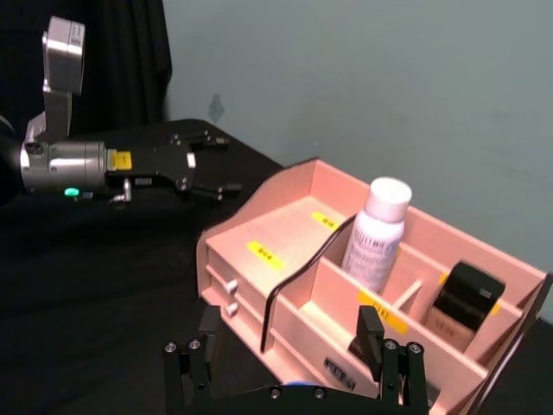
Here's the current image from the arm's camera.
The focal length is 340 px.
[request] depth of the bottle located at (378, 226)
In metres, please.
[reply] About 0.293 m.
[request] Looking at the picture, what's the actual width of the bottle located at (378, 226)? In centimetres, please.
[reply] About 4.2 cm.
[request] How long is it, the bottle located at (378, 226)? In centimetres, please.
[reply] About 10.2 cm.
